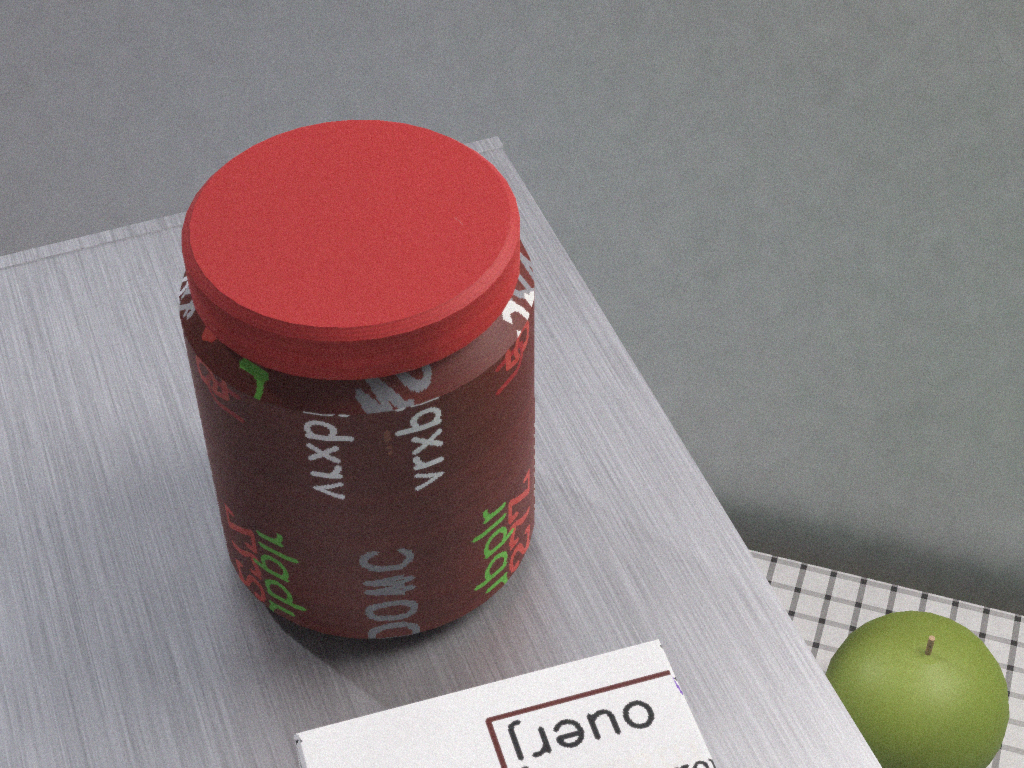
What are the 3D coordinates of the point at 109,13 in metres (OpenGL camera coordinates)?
(-0.174, 0.160, -0.748)

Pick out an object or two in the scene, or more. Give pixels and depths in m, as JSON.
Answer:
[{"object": "jar", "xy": [364, 374], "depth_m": 0.353}]

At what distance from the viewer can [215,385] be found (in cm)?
36.9

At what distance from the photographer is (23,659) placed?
0.42 metres

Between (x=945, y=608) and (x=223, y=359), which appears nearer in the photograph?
(x=223, y=359)

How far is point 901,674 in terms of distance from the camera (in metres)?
0.69

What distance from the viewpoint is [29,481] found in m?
0.46

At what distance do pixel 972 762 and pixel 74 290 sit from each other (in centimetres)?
40.7

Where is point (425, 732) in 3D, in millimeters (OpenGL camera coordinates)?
(-16, -64, -318)

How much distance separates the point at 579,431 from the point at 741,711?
0.10 metres

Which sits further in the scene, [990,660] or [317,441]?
[990,660]

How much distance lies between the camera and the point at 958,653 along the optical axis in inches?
27.59

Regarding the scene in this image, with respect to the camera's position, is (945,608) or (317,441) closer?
(317,441)

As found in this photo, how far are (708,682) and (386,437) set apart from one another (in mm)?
105

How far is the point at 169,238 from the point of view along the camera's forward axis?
1.720ft

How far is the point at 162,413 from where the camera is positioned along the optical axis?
473mm

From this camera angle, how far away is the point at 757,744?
0.40 metres

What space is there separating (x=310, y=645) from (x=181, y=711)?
3.4 centimetres
